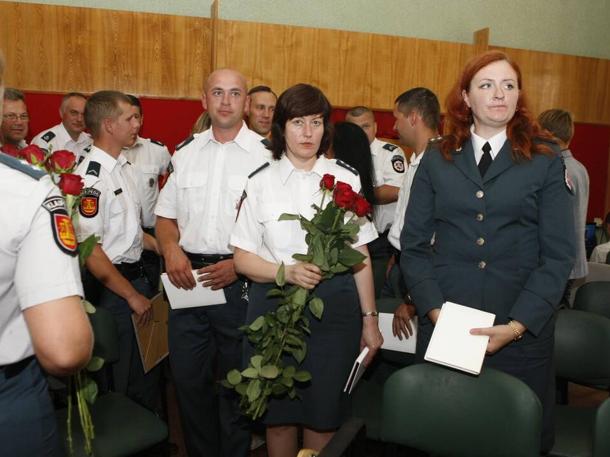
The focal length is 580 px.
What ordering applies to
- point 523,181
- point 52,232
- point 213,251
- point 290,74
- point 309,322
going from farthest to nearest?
1. point 290,74
2. point 213,251
3. point 309,322
4. point 523,181
5. point 52,232

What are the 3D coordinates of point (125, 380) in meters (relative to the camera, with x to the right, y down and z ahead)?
(-0.94, 0.79, 3.03)

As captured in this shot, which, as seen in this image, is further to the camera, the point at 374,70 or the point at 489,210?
the point at 374,70

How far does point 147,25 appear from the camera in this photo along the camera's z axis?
5.51 meters

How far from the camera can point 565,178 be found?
6.27ft

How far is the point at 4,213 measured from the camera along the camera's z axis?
1.16 m

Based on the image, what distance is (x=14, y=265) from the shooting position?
1192 mm

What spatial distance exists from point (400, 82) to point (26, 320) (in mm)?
5561

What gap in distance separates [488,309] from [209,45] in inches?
181

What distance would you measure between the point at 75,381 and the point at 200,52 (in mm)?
4666

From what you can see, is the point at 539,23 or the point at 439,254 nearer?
the point at 439,254

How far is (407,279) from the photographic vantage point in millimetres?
2084

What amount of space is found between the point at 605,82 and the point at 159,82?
211 inches

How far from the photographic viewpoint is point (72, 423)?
8.01 ft

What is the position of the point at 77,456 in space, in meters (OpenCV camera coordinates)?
(-0.87, 0.87, 2.22)

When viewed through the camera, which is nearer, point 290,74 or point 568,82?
point 290,74

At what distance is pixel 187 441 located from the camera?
2.83 meters

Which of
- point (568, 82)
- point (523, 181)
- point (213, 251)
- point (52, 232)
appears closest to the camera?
point (52, 232)

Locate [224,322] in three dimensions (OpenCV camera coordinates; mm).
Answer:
(-382, 445, 2754)

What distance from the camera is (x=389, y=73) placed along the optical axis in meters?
6.18

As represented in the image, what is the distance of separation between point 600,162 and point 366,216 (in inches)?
237

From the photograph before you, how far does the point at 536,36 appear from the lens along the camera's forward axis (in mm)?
7056

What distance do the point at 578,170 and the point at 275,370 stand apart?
2493 mm
